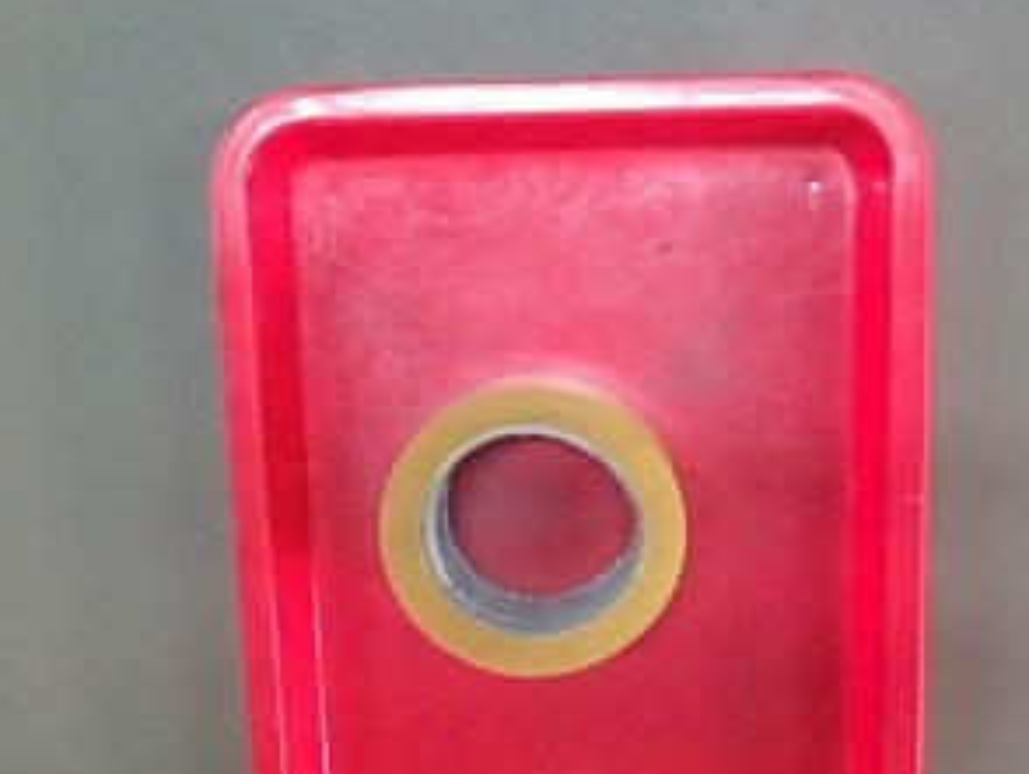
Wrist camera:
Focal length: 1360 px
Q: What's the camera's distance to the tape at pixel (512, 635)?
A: Roughly 51.0 centimetres.
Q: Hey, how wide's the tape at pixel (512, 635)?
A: Roughly 11.2 centimetres.
